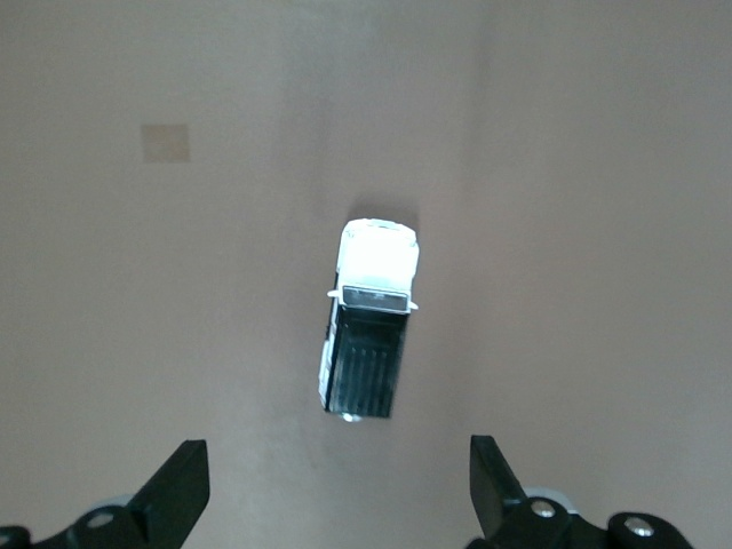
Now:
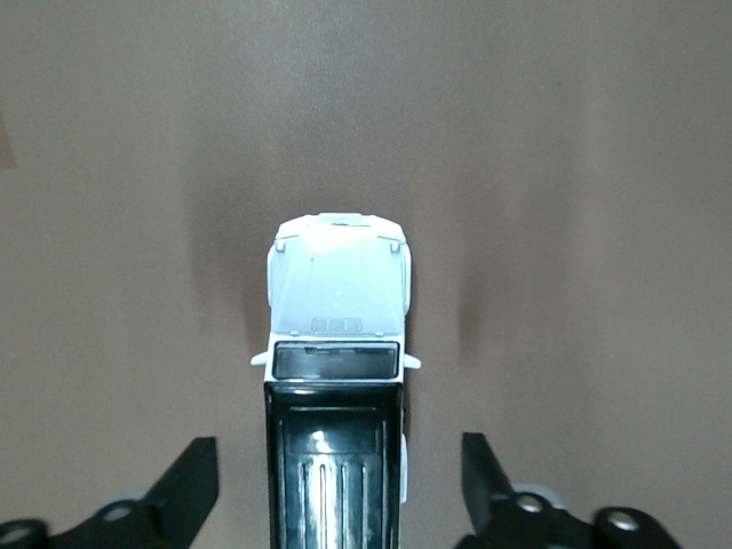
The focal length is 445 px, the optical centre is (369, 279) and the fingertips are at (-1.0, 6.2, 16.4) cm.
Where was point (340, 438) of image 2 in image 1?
[376, 336]
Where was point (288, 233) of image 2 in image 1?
[354, 228]
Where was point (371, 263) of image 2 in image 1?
[397, 250]
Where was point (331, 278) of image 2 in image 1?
[376, 255]
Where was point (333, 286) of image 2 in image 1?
[375, 260]
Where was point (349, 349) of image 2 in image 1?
[381, 294]
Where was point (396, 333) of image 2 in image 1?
[406, 289]
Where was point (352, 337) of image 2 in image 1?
[384, 289]
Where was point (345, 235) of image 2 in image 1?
[386, 233]
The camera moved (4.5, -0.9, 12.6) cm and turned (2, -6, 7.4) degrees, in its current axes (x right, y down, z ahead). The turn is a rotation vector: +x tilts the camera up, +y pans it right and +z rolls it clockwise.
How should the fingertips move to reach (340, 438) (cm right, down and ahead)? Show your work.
Same point in image 1: (376, 336)
Lens distortion: small
Corrected for the turn = (376, 336) rotated by (-2, 6, -7.4) degrees = (431, 348)
Shift in x = 431 - 340 = 91 px
Pixels from centre = 431 - 369 = 62 px
Depth = (focal length * move right - pixels from centre * move ahead) / shift = (445 * 4.5 - 62 * 12.6) / 91 = (2002.5 - 781.2) / 91 = 1221.3 / 91 = 13.4 cm
Right of the camera = (x - centre x) * depth / focal length = (340 - 369) * 13.4 / 445 = -0.9 cm
Down from the camera = (y - centre y) * depth / focal length = (438 - 279) * 13.4 / 445 = 4.8 cm
From the fingertips = (right, down, depth) - fingertips = (-0.9, 4.8, 13.4) - (-1.0, 6.2, 16.4) = (0.1, -1.4, -3.0) cm
Between the fingers? maybe
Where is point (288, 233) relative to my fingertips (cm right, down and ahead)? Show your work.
Same point in image 1: (354, 228)
Lens distortion: small
Corrected for the turn = (354, 228) rotated by (-2, 6, -7.4) degrees = (395, 243)
Shift in x = 395 - 288 = 107 px
Pixels from centre = 395 - 369 = 26 px
Depth = (focal length * move right - pixels from centre * move ahead) / shift = (445 * 4.5 - 26 * 12.6) / 107 = (2002.5 - 327.6) / 107 = 1674.9 / 107 = 15.7 cm
Right of the camera = (x - centre x) * depth / focal length = (288 - 369) * 15.7 / 445 = -2.9 cm
Down from the camera = (y - centre y) * depth / focal length = (233 - 279) * 15.7 / 445 = -1.6 cm
From the fingertips = (right, down, depth) - fingertips = (-2.9, -1.6, 15.7) - (-1.0, 6.2, 16.4) = (-1.9, -7.8, -0.7) cm
Between the fingers? no
